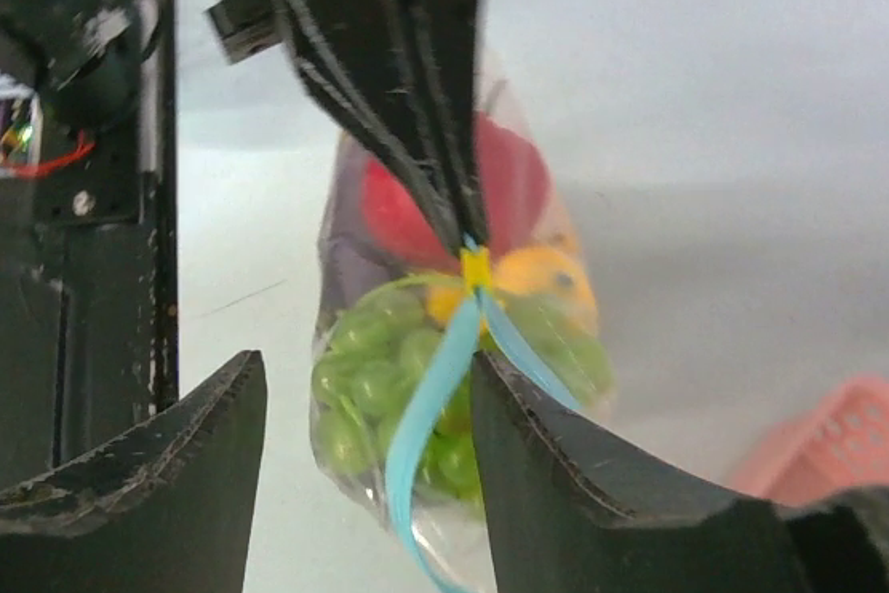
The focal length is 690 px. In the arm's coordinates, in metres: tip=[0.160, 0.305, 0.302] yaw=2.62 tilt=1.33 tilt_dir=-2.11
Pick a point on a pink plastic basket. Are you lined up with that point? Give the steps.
Pink plastic basket: at (870, 440)
Going straight down, the gripper lands at: (355, 448)
Offset right in the picture ~ 0.308 m
Offset up in the picture ~ 0.041 m
Picture right, in the arm's axes = (cos(yaw), sin(yaw)) = (cos(2.62), sin(2.62)) = (-0.867, 0.498)
Picture up, in the arm's axes = (-sin(yaw), cos(yaw)) = (-0.498, -0.867)
Move = offset right * picture right + offset up * picture up = 0.308 * (-0.867, 0.498) + 0.041 * (-0.498, -0.867) = (-0.287, 0.118) m
New position = tip + move = (0.160, 0.305) + (-0.287, 0.118) = (-0.127, 0.423) m
Length of the move = sqrt((-0.287)**2 + 0.118**2) = 0.310 m
Lined up (within 0.02 m)? 0.310 >= 0.02, so no
